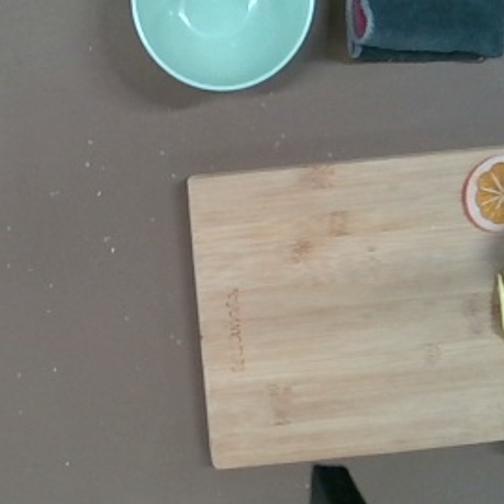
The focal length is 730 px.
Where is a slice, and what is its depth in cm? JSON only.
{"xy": [503, 193], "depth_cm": 53.5}
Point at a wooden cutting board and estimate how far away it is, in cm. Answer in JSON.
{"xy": [353, 338], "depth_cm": 55.9}
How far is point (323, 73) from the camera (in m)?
0.531
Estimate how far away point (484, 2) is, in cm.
50.5
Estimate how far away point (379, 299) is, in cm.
55.3
